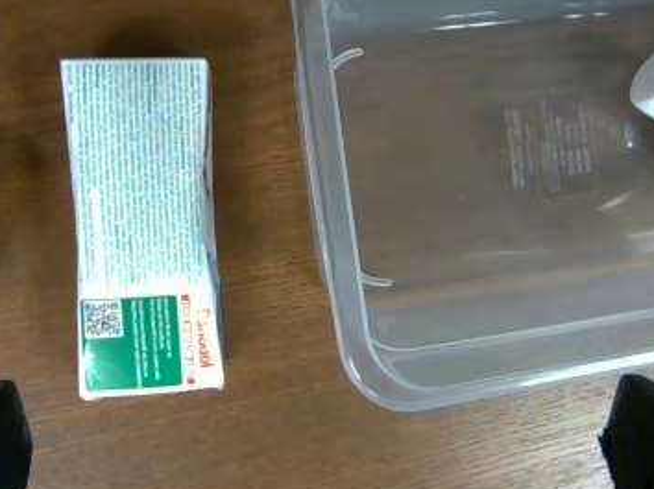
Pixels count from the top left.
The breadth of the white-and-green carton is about 1.8 inches.
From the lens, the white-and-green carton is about 8.2 inches away.
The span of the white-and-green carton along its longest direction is 4.6 inches.
